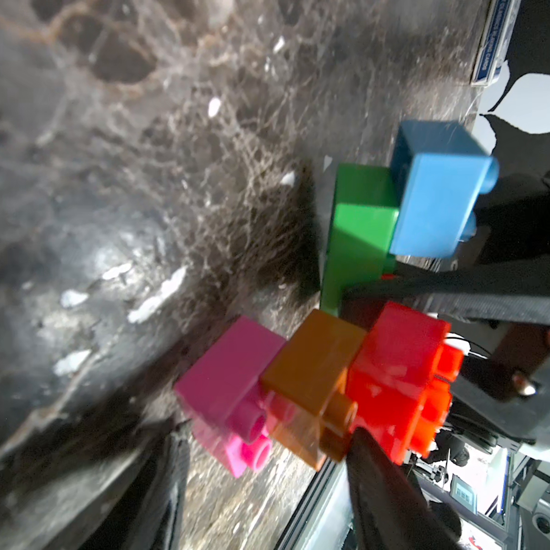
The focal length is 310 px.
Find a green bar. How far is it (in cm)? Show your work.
Location: (367, 205)
Endpoints: (329, 237), (390, 245)
Apparent span = √((390 − 329)² + (245 − 237)²) = 62 px
True span ≈ 2.0 cm
Depth = focal length × true span / apparent span = 310 × 2.0 / 62 = 10.0 cm
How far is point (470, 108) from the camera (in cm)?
39.3
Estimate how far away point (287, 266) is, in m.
0.12
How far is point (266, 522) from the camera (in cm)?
20.1
